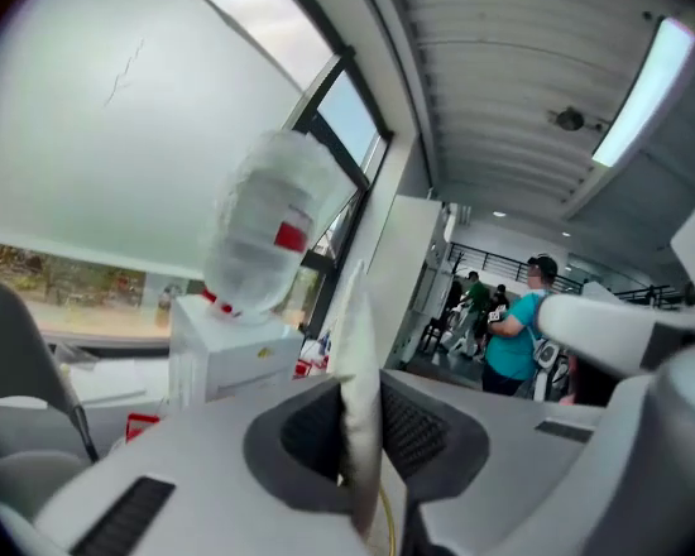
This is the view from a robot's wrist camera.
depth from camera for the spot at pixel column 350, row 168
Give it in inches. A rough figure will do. Around 55 inches.
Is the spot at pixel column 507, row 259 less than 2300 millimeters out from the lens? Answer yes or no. No
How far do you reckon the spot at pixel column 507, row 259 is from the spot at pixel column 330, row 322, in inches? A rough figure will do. About 282 inches apart.
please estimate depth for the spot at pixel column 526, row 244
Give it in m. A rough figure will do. Estimated at 5.18 meters.
